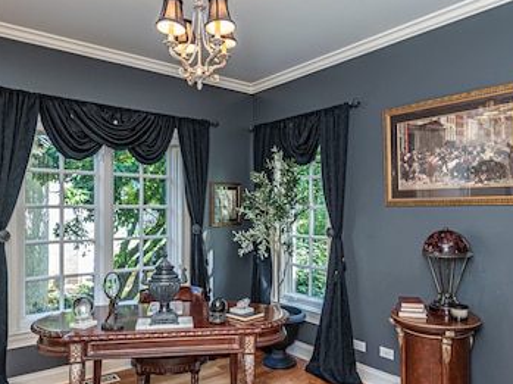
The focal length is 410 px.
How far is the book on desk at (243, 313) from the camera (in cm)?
249.4
